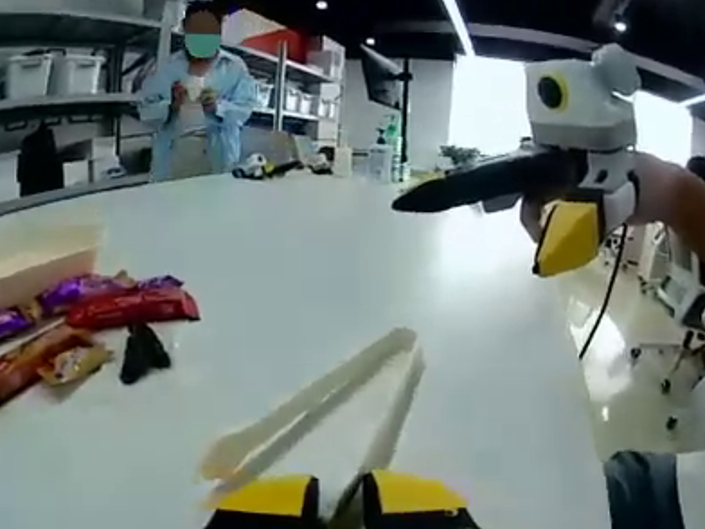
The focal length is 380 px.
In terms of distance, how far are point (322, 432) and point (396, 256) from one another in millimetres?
286

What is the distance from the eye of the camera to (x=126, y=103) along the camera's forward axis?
87.36 inches

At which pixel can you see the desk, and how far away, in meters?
(348, 252), 0.412 meters

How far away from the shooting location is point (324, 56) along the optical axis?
4.691 m

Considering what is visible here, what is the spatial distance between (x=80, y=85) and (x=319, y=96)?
3383 millimetres

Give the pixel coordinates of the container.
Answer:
(13, 267)

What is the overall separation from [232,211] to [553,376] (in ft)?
1.885

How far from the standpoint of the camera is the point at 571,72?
0.192 metres

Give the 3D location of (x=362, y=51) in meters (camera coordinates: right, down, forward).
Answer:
(0.069, -1.253, 1.973)

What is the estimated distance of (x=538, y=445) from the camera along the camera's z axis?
0.458ft

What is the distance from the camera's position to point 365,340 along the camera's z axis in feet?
0.741

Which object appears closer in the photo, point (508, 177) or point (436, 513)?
point (436, 513)

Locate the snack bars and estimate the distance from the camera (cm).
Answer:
(60,333), 16.8 cm

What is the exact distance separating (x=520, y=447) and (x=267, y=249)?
0.330 metres

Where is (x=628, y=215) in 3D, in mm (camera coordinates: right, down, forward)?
(161, -34, 178)

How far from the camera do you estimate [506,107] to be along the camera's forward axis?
4631 millimetres

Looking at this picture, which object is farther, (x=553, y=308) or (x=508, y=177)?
(x=553, y=308)

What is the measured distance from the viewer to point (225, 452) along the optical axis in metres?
0.125

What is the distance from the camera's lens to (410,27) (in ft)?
15.151

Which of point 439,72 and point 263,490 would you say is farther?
point 439,72
